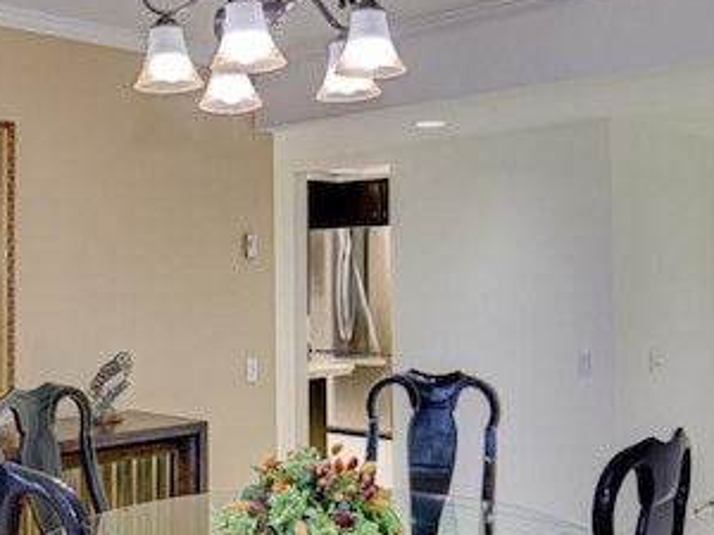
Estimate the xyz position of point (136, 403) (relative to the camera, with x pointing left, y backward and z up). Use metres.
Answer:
(0.94, -4.35, -0.58)

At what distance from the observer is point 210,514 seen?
2.97 m

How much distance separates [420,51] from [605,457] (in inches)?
91.4

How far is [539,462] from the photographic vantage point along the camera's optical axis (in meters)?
5.49

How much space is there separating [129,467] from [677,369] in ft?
11.0

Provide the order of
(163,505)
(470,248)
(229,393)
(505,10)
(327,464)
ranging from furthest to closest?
(470,248), (229,393), (505,10), (163,505), (327,464)

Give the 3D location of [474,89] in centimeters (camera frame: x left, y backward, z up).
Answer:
(-45, -408, 69)

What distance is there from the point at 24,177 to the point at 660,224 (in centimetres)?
341

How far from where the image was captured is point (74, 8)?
12.7 ft

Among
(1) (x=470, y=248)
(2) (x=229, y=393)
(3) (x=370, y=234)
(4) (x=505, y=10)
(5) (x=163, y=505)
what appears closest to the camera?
(5) (x=163, y=505)

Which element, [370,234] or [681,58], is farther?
[370,234]

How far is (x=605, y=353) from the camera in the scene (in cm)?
526

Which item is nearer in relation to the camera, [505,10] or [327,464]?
[327,464]

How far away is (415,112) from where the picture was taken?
4.48m

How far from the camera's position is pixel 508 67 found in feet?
13.0

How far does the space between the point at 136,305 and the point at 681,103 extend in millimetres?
2614

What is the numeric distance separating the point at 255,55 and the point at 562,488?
3.82 m

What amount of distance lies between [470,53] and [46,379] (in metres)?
2.09

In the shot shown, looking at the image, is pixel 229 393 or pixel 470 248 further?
pixel 470 248

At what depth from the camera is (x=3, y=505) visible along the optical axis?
1.51m

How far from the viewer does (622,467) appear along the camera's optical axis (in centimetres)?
170

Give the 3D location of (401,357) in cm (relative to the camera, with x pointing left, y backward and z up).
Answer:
(-25, -604, -53)

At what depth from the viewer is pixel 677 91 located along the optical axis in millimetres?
4455
